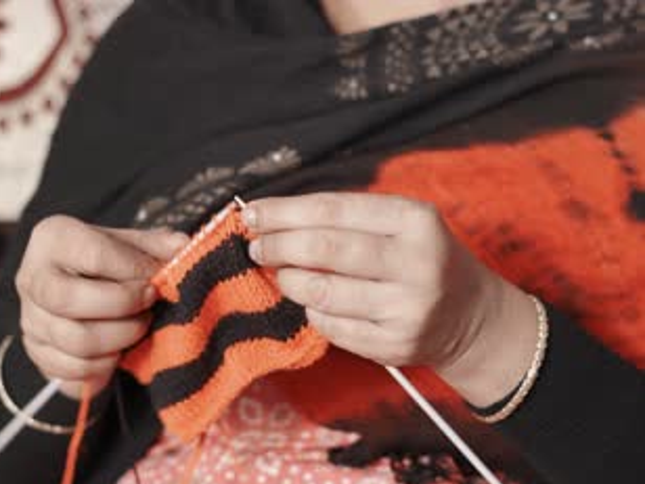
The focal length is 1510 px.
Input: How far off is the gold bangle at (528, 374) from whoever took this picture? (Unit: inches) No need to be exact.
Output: 29
